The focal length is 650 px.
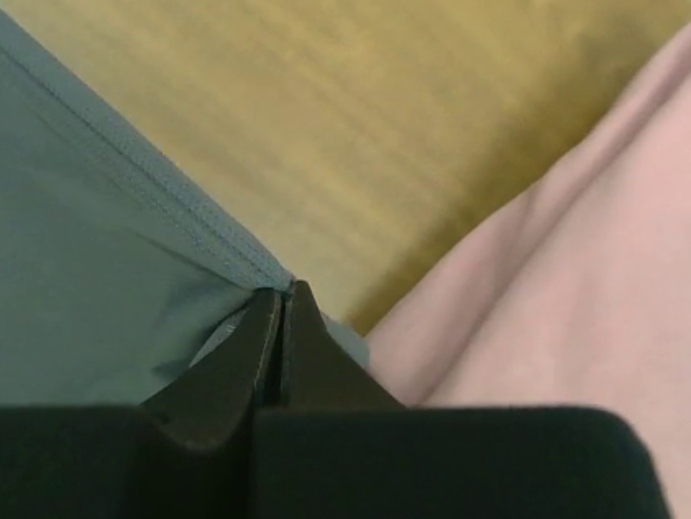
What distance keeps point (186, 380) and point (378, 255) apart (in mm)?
164

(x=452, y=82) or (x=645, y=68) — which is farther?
(x=452, y=82)

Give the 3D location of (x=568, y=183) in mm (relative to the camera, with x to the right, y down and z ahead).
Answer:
(76, -26, 222)

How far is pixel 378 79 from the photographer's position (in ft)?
0.821

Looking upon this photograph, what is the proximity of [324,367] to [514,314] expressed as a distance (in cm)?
12.2

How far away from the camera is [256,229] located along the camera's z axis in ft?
0.771

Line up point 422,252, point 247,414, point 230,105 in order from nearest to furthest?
point 247,414, point 230,105, point 422,252

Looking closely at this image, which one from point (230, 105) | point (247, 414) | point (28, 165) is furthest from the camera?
point (230, 105)

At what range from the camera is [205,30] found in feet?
0.749

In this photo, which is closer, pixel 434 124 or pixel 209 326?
pixel 209 326

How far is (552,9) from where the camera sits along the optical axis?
0.276 m

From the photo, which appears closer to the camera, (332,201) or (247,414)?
(247,414)

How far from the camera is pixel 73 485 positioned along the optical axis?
3.2 cm

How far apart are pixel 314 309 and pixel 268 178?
119 mm

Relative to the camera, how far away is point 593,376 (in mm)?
202

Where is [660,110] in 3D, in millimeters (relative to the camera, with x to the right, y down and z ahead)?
(105, -50, 217)

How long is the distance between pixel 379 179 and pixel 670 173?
0.100 m

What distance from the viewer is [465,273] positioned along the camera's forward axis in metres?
0.231

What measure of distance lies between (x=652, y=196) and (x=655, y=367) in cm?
5.4

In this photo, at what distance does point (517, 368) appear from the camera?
201mm

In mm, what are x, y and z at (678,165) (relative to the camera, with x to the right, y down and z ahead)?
(110, -31, 215)

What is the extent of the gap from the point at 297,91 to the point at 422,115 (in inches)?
2.04

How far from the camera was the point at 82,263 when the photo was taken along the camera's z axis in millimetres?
204
